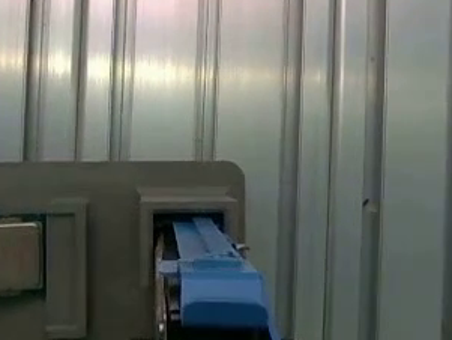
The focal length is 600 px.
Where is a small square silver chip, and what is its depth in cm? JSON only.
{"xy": [6, 256], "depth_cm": 25.7}
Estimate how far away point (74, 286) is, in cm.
26.0
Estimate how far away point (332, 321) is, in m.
0.28
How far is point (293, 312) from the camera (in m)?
0.28
